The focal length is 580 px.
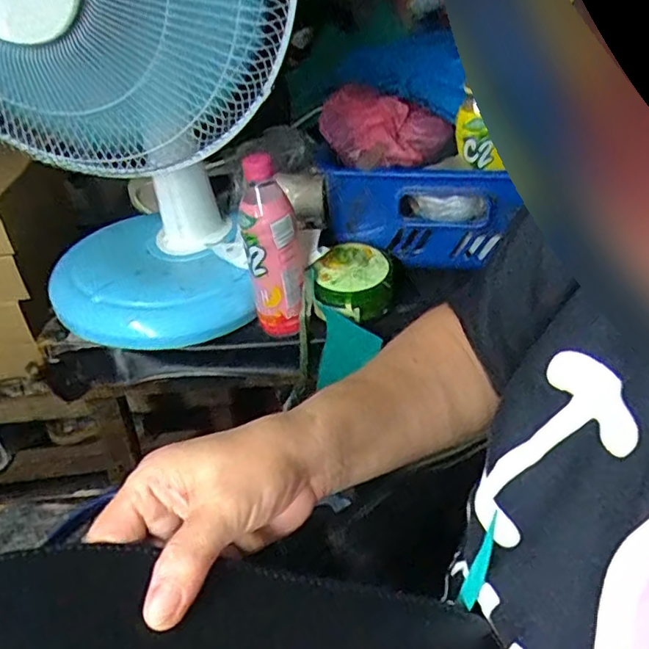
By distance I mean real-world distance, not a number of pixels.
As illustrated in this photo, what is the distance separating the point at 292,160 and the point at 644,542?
0.748 meters

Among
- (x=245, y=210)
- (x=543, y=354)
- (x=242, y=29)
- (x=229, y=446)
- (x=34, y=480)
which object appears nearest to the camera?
(x=543, y=354)

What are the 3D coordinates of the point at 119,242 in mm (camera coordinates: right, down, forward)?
(-274, -109, 778)

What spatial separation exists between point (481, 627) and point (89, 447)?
98.0 cm

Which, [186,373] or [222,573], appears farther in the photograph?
[186,373]

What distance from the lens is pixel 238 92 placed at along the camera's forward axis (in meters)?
0.530

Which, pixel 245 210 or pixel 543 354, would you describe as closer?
pixel 543 354

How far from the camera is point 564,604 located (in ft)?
0.719

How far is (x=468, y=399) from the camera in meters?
0.383

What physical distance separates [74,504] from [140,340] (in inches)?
11.29

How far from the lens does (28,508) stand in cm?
39.7

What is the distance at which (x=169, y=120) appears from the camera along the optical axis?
587 millimetres

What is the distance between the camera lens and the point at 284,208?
1.985ft

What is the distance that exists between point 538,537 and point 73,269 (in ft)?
2.154

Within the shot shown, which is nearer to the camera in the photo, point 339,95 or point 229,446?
point 229,446

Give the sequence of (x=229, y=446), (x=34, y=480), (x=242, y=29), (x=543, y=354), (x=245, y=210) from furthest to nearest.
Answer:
(x=34, y=480)
(x=245, y=210)
(x=242, y=29)
(x=229, y=446)
(x=543, y=354)

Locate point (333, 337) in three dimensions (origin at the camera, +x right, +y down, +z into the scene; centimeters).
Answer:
(1.1, 1.5, 67.3)

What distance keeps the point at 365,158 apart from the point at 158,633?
1.866 feet

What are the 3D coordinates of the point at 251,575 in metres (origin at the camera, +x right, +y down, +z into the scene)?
(-0.033, 0.113, 0.261)

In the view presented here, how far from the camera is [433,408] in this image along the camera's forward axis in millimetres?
366

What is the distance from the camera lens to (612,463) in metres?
0.211

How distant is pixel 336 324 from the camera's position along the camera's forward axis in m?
0.676

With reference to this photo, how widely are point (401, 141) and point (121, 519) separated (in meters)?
0.577
